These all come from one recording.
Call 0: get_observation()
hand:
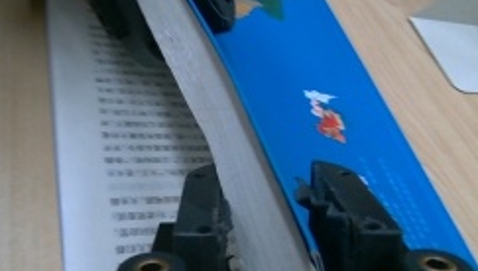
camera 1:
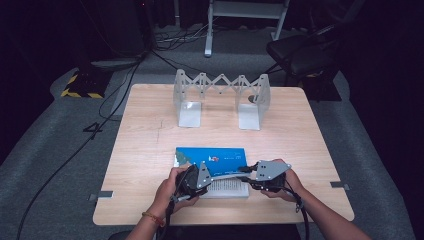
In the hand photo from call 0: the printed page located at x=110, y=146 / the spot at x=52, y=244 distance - 54 millimetres
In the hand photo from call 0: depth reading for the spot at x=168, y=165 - 203 millimetres
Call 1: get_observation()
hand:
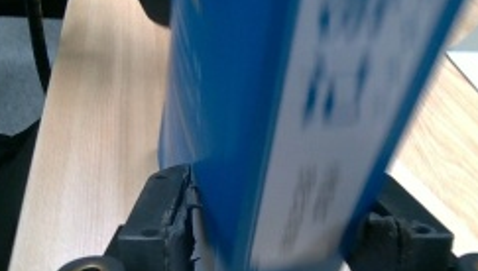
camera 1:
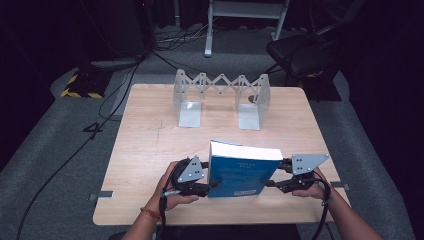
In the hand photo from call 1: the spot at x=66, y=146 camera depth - 275 millimetres
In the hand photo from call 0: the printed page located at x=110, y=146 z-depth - 200 millimetres
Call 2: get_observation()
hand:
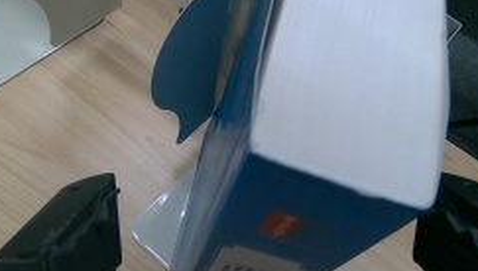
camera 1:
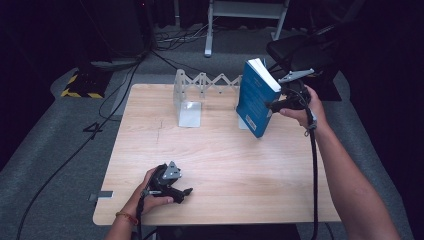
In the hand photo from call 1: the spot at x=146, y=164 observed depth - 270 millimetres
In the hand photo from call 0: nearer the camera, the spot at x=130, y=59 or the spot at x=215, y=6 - the spot at x=215, y=6
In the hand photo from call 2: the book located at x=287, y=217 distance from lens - 73 millimetres
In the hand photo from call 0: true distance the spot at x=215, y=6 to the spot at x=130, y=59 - 82 millimetres
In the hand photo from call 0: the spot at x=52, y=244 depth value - 163 millimetres
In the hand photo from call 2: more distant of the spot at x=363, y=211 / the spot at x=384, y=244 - the spot at x=384, y=244
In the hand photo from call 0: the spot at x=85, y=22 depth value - 247 millimetres
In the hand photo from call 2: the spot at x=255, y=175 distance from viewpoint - 65 millimetres
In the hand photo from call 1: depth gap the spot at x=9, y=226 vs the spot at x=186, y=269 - 202 millimetres
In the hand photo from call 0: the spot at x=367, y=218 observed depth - 81 millimetres
